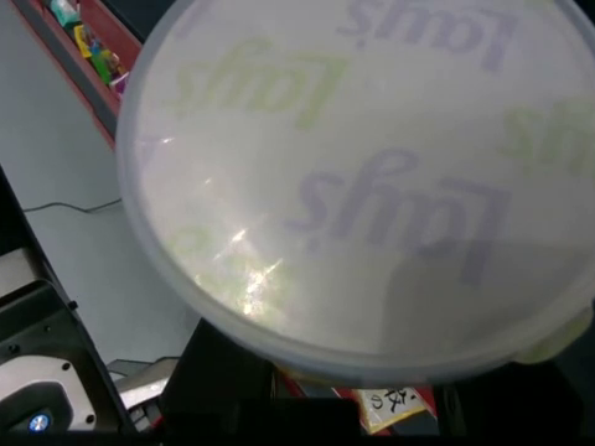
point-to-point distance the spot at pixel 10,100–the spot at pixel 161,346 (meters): 1.16
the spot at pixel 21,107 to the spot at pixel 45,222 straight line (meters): 0.51
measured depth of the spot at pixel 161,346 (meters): 1.22
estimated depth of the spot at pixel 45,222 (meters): 1.44
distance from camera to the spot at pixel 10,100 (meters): 1.61
